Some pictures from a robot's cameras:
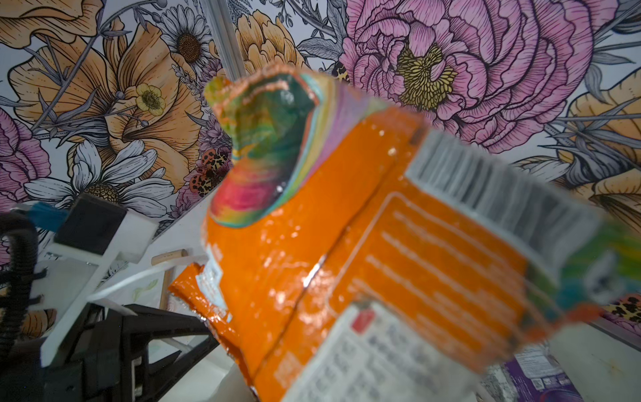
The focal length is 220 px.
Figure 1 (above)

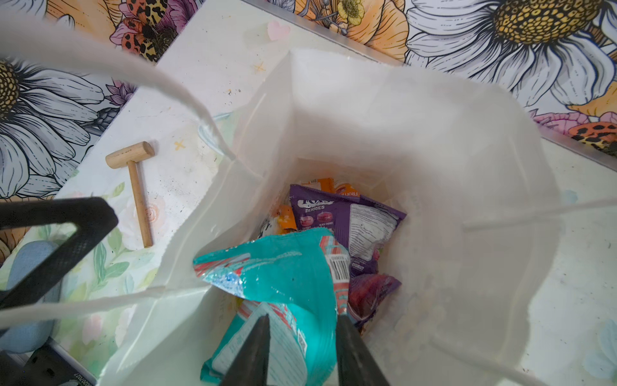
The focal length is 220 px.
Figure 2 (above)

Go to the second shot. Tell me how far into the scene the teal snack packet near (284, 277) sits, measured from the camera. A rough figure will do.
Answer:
About 12 centimeters
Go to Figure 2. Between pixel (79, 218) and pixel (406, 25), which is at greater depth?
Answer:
Pixel (406, 25)
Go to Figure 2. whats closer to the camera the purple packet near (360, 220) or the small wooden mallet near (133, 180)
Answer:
The purple packet
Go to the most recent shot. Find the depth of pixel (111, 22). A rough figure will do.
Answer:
About 41 centimeters
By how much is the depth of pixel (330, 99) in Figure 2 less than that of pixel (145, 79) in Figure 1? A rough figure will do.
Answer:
34 centimeters
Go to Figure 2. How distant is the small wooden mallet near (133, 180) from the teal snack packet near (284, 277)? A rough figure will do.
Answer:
About 40 centimeters
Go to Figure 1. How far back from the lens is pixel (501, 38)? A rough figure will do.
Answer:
About 28 centimeters
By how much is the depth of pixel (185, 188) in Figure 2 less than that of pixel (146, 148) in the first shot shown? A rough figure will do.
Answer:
14 centimeters
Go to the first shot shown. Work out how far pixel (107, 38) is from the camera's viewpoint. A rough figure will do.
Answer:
About 41 centimeters
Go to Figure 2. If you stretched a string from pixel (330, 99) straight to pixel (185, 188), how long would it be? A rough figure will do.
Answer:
About 35 centimeters
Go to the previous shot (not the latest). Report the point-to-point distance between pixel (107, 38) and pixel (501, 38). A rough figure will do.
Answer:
About 64 centimeters
